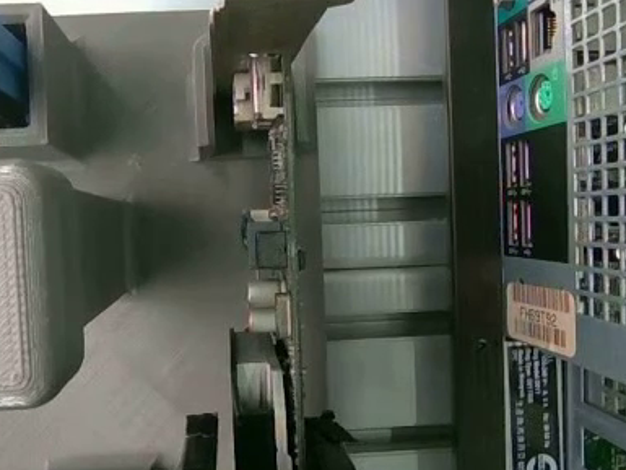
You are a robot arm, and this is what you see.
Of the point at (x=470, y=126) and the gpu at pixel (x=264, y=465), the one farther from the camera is the point at (x=470, y=126).
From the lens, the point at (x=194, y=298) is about 21.0 cm away.
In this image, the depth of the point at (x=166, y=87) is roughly 20.7 cm.
